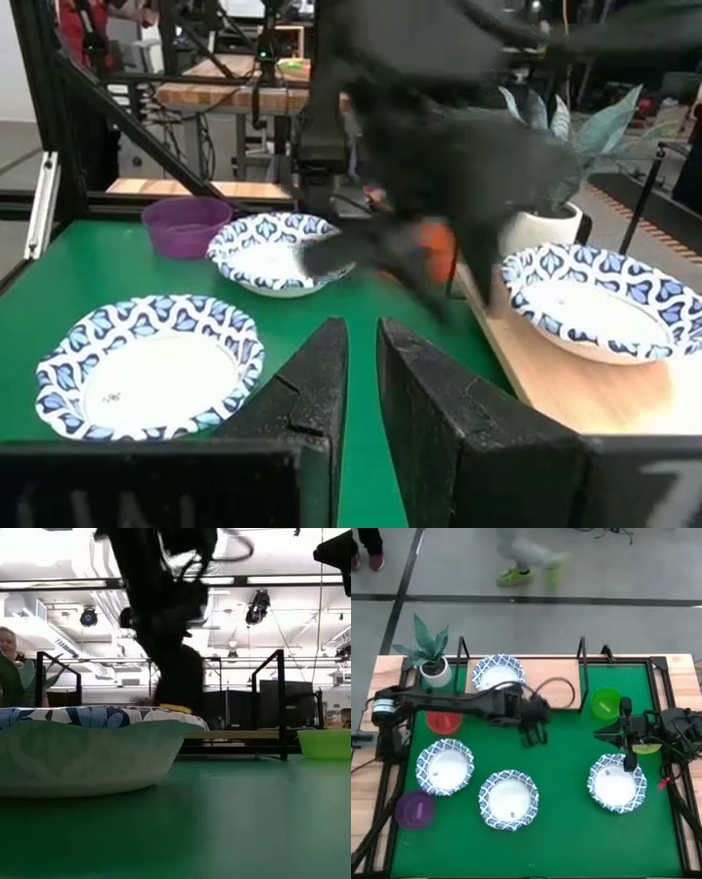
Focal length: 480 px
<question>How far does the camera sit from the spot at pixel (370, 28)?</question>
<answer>0.191 m</answer>
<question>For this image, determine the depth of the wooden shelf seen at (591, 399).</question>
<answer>0.386 m</answer>
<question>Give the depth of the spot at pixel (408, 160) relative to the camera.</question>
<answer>0.265 m</answer>
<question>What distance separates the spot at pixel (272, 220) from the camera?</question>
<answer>0.690 m</answer>
